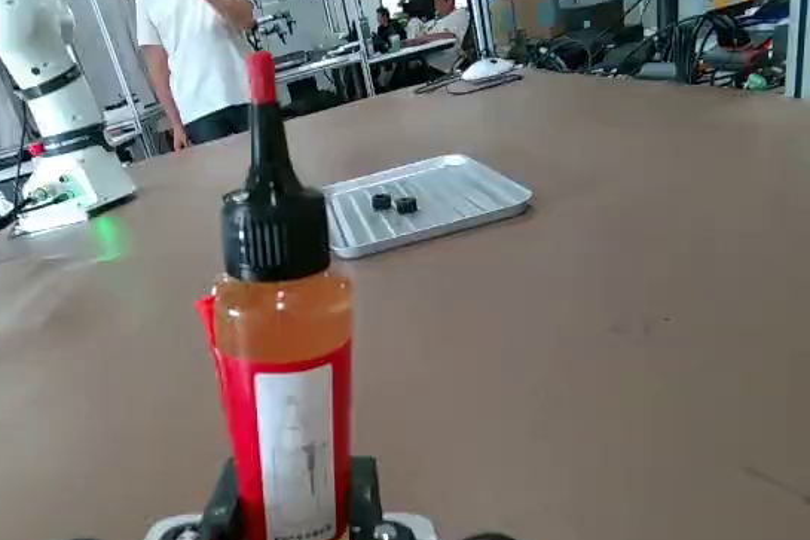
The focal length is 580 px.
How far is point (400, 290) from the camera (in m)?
0.443
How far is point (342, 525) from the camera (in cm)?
13.5
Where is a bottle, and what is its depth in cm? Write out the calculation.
Location: (283, 366)
Edge pixels: (211, 335), (351, 335)
Size in the image = 351 - 211 = 140 px
Real size: about 2.9 cm
Distance = focal length * real size / size in the image = 580 * 2.9 / 140 = 12.0 cm
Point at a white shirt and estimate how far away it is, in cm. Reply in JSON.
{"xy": [193, 39], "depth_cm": 225.2}
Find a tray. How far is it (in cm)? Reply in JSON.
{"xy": [483, 188], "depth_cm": 61.5}
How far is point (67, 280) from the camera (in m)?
0.701
